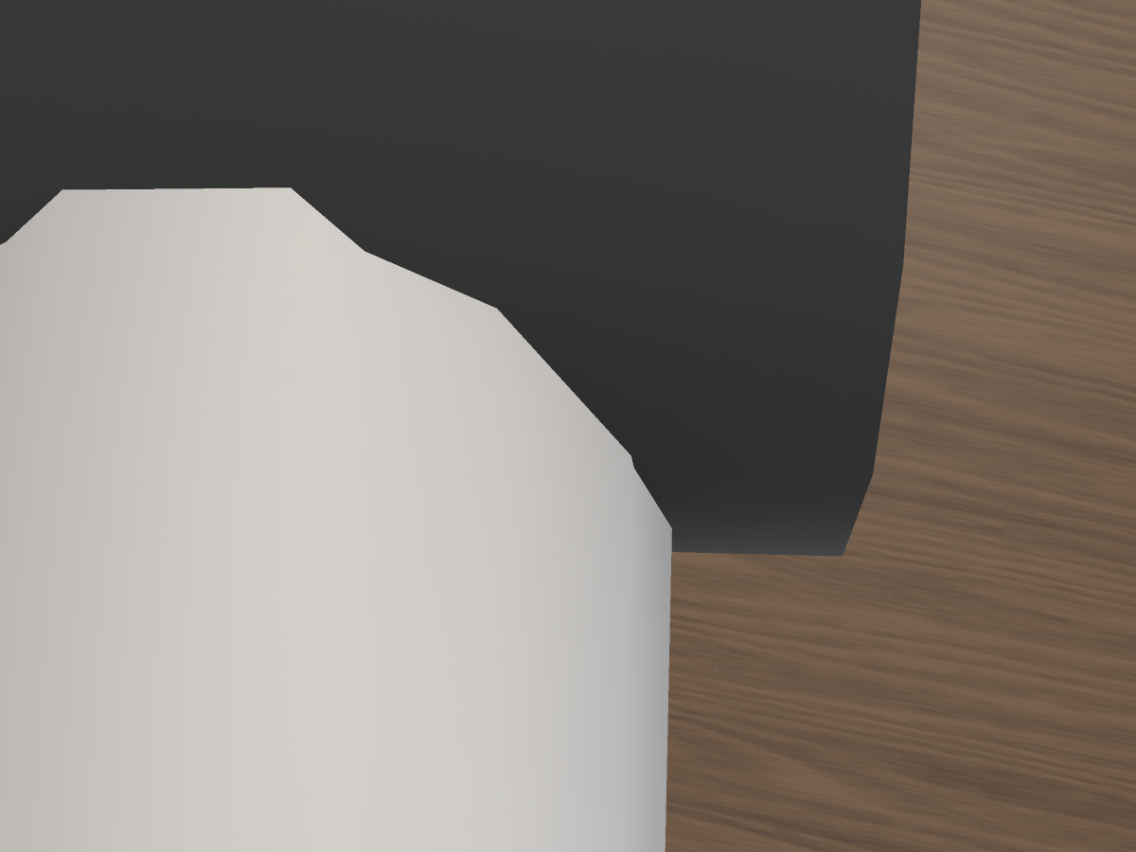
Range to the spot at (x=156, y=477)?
19.7 centimetres.

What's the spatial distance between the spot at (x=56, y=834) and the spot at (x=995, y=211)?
122.9 centimetres.

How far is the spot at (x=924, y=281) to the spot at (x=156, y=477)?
120.1 centimetres.

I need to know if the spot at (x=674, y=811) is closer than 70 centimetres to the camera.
No.

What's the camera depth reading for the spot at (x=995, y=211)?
137.8 centimetres.

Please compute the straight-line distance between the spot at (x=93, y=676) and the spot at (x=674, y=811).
115.7 centimetres.

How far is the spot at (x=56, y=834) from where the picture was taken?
19.0 centimetres.

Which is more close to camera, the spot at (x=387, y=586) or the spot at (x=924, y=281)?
The spot at (x=387, y=586).

